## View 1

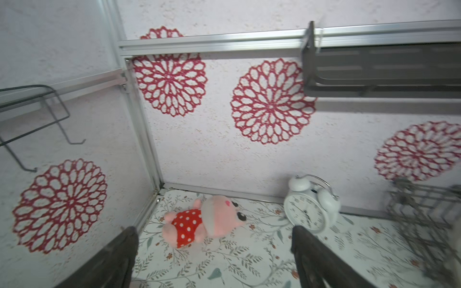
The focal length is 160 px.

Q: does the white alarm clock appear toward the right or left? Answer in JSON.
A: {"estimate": "right"}
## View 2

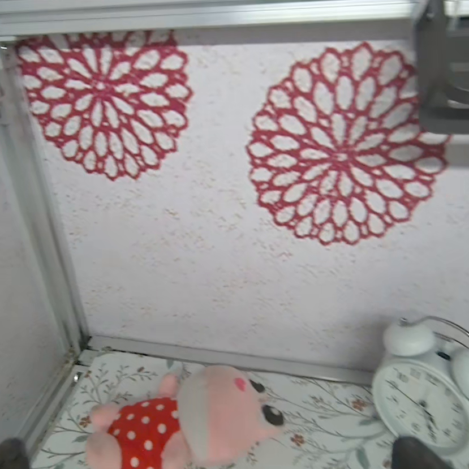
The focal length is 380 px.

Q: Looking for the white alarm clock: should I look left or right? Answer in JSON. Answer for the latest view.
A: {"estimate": "right"}
